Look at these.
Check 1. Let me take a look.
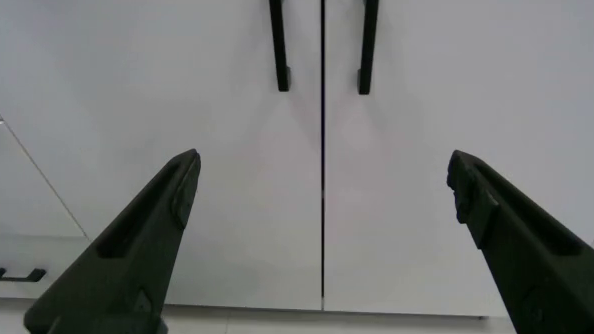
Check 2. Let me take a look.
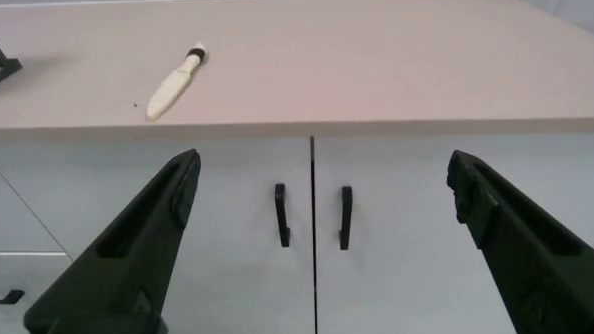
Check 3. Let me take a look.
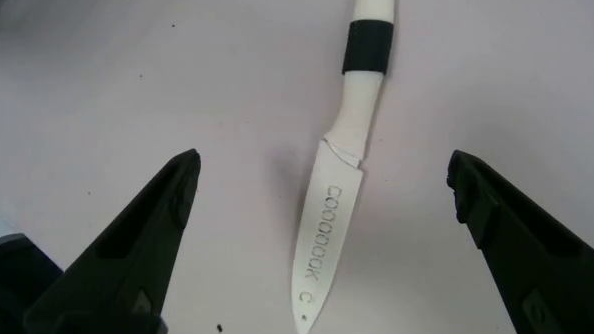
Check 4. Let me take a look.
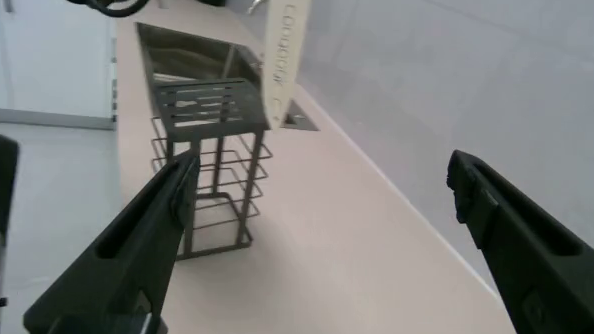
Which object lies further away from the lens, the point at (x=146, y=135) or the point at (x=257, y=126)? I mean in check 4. point at (x=146, y=135)
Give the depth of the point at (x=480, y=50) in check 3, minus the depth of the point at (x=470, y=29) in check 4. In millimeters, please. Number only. -398
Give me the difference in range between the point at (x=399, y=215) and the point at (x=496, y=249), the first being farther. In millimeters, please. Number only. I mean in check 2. 318
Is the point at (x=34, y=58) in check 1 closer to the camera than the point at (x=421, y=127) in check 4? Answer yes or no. Yes.
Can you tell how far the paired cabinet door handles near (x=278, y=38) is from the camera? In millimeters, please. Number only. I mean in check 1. 277
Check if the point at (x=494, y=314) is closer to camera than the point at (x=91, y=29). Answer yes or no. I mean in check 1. No.
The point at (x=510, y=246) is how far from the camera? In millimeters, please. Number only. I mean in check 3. 86
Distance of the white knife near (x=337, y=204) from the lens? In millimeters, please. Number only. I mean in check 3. 179
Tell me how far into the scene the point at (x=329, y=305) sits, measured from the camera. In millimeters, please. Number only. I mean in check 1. 615
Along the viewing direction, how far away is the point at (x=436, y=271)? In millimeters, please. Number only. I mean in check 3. 181
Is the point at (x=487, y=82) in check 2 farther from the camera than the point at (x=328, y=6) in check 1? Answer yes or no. Yes.
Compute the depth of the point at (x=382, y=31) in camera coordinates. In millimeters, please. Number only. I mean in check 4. 765
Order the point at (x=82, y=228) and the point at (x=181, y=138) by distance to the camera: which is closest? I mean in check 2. point at (x=181, y=138)
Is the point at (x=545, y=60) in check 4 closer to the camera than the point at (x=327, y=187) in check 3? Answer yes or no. No.
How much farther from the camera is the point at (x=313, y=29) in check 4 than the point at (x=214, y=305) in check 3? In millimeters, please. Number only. 862
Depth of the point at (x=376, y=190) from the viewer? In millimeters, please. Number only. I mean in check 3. 179
